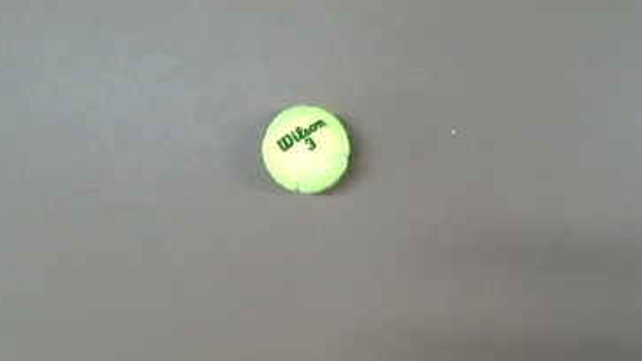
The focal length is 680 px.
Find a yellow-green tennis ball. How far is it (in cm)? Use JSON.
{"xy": [305, 141], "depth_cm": 51.6}
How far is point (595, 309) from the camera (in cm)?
59.6
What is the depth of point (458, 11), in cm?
55.7
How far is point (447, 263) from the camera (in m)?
0.592
